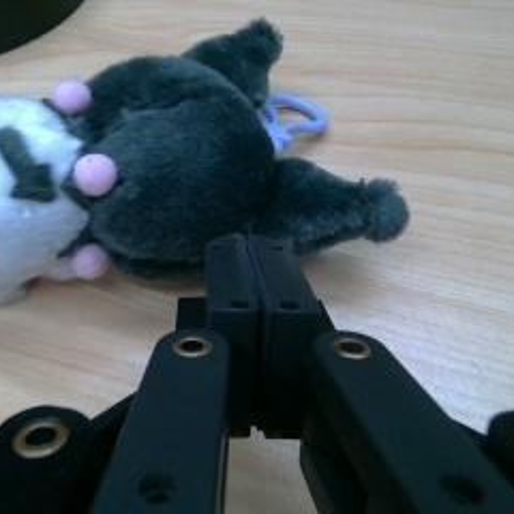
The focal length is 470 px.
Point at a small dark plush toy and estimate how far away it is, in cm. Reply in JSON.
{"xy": [73, 183], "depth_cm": 11.4}
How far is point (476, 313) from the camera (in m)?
0.136
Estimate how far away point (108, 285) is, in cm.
14.7
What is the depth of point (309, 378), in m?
0.076
